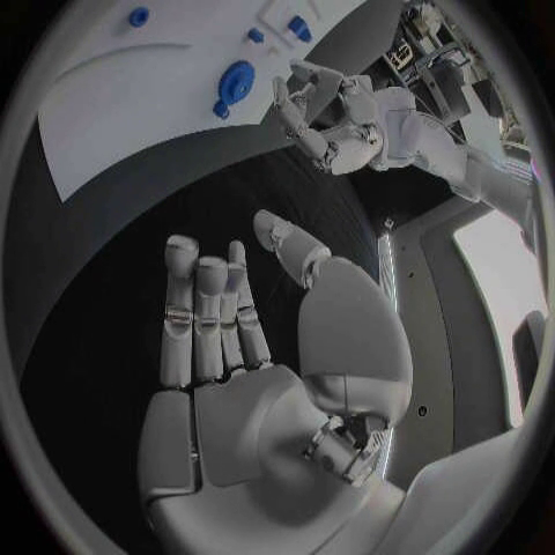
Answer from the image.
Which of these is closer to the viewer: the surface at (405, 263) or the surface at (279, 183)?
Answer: the surface at (279, 183)
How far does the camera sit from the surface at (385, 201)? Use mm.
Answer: 2282 millimetres
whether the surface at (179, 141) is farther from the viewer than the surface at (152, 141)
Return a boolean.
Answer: true
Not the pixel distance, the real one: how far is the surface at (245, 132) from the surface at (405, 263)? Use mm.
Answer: 2862 millimetres
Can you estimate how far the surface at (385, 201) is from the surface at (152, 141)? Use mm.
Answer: 3227 millimetres
